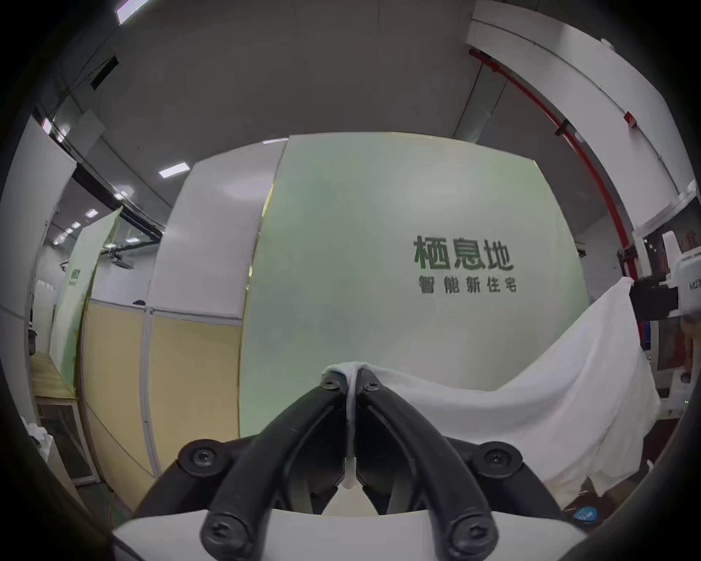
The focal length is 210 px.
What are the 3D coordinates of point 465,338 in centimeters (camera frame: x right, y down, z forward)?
(26.1, 13.1, 41.9)

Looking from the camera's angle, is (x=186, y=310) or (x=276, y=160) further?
(x=276, y=160)

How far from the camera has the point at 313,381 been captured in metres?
0.403

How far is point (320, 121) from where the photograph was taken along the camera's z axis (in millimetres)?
2925

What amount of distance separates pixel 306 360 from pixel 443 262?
0.396 m

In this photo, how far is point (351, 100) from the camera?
2535mm

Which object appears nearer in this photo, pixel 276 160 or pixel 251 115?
pixel 276 160

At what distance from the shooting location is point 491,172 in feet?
1.939

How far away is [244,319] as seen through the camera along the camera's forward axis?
1.481ft

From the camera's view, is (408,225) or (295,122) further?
(295,122)

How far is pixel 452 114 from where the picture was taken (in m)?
2.612

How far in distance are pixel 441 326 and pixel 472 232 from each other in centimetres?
28.8

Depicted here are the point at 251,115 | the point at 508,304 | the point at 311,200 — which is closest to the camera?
the point at 508,304

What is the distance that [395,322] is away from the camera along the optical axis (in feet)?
1.444

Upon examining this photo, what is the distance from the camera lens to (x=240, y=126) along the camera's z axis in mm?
2766

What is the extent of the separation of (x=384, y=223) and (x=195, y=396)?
0.687m

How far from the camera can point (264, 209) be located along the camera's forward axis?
55.8cm

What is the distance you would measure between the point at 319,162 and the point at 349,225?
0.938ft

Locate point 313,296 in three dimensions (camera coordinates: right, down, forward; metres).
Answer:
(-0.086, 0.033, 0.466)

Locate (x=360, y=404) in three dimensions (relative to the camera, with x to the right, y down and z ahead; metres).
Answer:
(0.004, 0.055, 0.083)

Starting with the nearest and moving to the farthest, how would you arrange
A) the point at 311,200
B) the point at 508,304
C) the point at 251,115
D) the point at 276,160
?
the point at 508,304 < the point at 311,200 < the point at 276,160 < the point at 251,115

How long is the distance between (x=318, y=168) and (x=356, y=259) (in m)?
0.350

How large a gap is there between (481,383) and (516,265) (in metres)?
0.343
